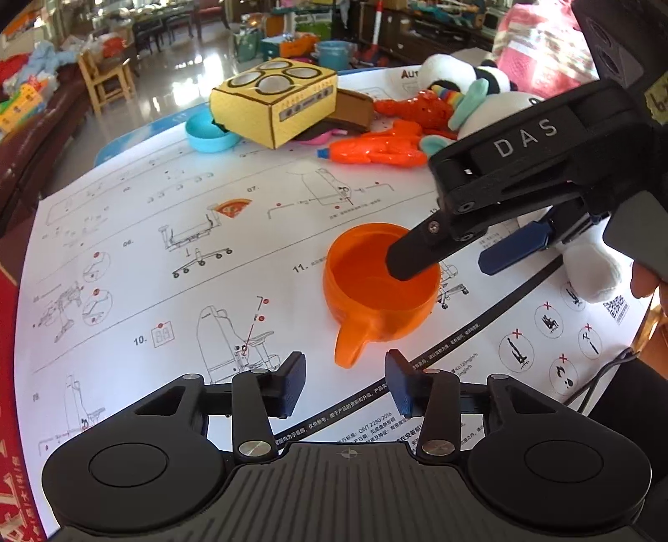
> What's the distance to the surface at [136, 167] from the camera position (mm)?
about 309 mm
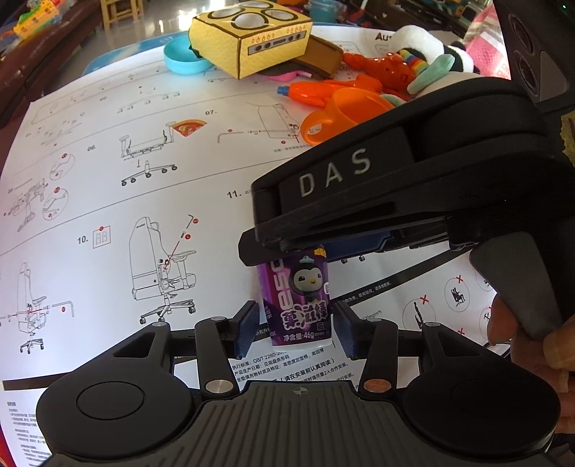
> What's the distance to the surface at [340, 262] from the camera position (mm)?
about 192 mm
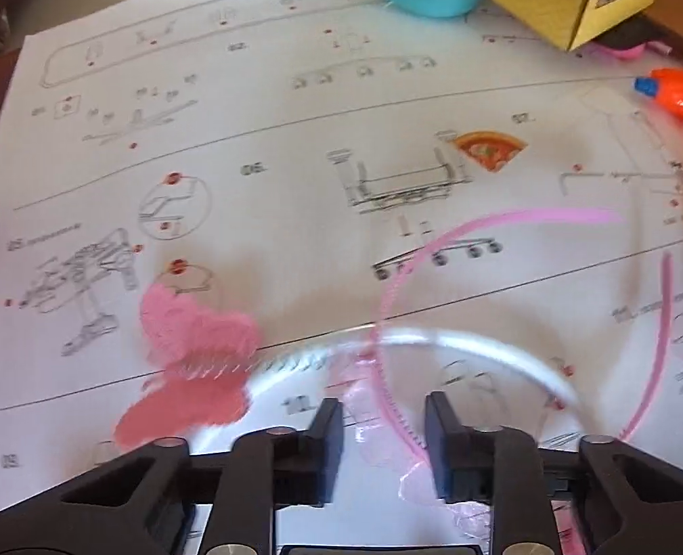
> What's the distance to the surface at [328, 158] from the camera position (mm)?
about 227 mm
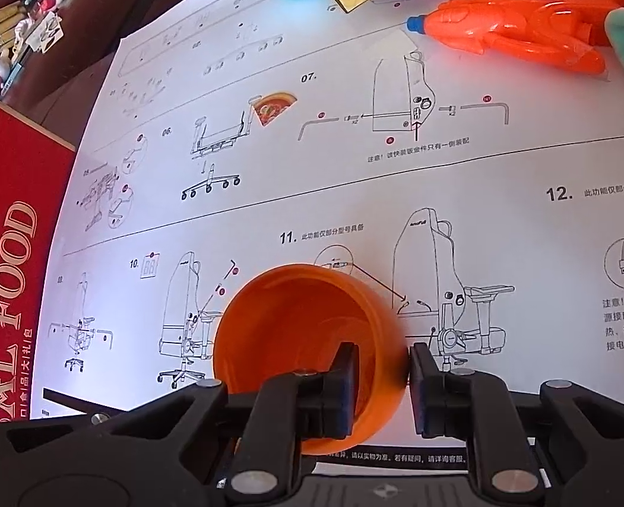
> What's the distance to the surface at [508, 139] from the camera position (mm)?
about 182 mm
